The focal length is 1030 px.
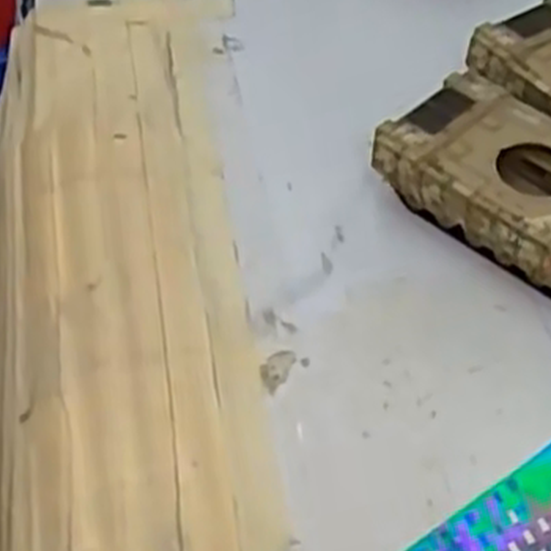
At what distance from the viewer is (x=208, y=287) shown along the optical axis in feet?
0.986

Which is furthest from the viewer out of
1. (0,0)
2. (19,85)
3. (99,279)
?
(0,0)

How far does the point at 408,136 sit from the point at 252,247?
5.9cm

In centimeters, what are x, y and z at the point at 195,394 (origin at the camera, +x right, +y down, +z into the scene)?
(-2.1, 3.1, 27.3)

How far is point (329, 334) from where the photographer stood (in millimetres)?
297

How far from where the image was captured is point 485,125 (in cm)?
32.0

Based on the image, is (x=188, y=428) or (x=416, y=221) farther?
(x=416, y=221)

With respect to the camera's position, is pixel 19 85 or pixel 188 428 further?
pixel 19 85

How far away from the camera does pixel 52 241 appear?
310 millimetres

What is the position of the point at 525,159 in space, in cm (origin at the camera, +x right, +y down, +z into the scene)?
(7.9, -3.6, 31.8)

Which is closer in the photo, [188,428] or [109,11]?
[188,428]

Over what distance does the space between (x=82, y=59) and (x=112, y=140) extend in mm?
56

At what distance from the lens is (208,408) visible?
0.890 ft

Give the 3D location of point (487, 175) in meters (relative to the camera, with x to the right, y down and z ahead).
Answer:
(0.064, -0.030, 0.307)

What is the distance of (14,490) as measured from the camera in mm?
262

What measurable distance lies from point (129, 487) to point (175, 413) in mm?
23

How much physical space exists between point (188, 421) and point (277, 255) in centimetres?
6.8

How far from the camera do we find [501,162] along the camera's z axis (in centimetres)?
31.2

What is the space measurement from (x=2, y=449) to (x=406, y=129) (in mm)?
149

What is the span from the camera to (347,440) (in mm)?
276

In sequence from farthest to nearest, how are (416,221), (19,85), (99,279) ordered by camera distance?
(19,85) > (416,221) > (99,279)

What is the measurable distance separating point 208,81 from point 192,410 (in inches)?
5.58

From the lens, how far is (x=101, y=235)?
0.306 metres
